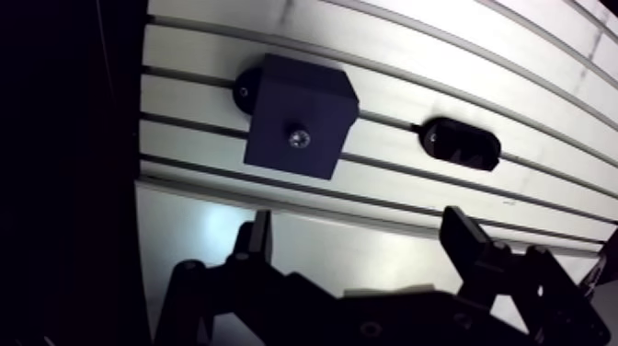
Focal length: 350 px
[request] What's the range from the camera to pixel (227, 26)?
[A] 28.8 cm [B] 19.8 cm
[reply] [A]
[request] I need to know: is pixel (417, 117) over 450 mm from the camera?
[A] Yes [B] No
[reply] [B]
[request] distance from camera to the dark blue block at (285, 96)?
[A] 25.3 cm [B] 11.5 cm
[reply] [A]
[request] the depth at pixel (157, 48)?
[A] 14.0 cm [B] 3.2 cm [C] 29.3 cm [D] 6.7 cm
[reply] [C]
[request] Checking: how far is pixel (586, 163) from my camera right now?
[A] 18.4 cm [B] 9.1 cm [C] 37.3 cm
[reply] [C]
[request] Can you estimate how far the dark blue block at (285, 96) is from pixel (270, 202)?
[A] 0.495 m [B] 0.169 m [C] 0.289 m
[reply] [B]
